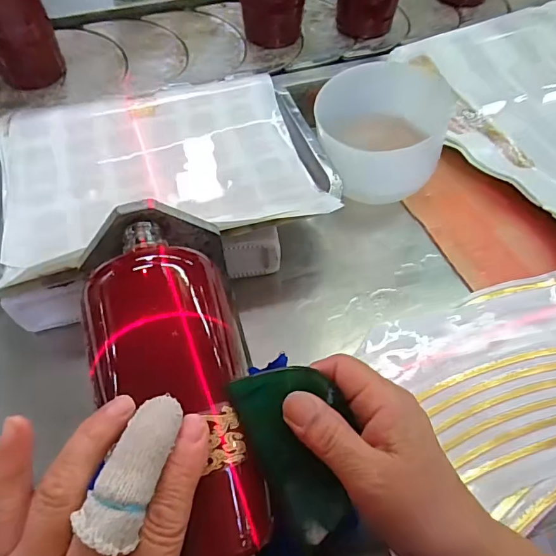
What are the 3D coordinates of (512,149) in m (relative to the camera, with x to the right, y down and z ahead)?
(0.253, -0.139, 0.470)

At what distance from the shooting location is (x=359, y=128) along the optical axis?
46.9 cm

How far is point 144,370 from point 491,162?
0.418m

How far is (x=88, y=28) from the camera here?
0.579m

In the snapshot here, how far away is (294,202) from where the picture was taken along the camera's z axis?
36.7 cm

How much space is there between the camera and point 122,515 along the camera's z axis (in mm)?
167

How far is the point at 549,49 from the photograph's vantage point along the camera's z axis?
1.811ft

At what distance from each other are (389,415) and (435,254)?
0.757 ft

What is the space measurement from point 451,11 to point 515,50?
13.2 centimetres

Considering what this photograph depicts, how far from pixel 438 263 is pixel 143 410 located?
0.305m

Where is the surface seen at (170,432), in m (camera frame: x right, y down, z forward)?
(-0.048, 0.069, 0.195)

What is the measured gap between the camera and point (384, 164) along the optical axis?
1.292 feet

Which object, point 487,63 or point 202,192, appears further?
point 487,63

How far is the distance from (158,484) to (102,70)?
1.712 feet

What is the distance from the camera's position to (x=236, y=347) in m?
0.260

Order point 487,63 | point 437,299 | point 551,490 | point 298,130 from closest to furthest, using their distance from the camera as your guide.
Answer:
point 551,490
point 437,299
point 298,130
point 487,63

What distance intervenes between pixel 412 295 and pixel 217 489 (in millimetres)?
238

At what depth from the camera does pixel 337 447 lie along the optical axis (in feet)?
0.703

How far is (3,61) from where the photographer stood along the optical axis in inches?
19.29

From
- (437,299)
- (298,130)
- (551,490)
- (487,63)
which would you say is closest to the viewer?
(551,490)

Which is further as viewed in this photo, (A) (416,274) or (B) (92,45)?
(B) (92,45)

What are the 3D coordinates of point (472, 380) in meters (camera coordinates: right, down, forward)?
(0.151, 0.080, 0.340)

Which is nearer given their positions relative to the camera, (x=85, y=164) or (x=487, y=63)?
(x=85, y=164)
